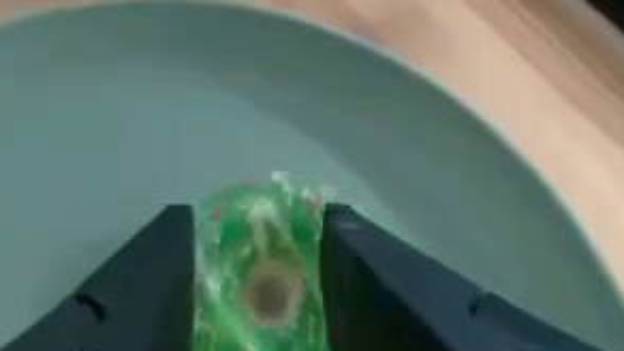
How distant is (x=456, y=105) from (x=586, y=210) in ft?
0.15

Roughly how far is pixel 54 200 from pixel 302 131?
0.06 m

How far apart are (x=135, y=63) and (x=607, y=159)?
13.0cm

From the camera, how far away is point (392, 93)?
0.584 ft

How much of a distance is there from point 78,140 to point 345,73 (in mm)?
69

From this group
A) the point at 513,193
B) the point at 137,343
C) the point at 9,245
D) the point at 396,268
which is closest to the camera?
the point at 137,343

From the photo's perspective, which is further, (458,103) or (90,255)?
(458,103)

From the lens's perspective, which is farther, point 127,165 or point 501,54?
point 501,54

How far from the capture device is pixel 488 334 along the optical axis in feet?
0.23

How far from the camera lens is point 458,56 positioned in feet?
0.69

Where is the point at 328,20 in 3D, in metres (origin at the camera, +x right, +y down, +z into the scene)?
(0.004, -0.046, 0.207)

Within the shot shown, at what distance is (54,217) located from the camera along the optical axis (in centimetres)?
15.2

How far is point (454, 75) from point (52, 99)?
11.3cm

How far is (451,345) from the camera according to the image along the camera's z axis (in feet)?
0.22

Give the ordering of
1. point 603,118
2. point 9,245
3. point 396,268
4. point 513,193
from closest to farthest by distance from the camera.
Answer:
point 396,268 → point 9,245 → point 513,193 → point 603,118

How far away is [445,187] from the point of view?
17.4 centimetres

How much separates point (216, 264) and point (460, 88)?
102 mm

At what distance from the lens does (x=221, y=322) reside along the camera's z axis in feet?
0.42

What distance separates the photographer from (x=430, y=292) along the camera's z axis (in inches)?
3.10

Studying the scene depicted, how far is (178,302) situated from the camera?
0.268ft

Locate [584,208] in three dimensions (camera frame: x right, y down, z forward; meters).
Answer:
(0.068, 0.008, 0.193)

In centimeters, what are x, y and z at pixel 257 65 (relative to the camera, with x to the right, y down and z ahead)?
(-1.5, -2.9, 18.0)

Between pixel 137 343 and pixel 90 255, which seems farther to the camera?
pixel 90 255
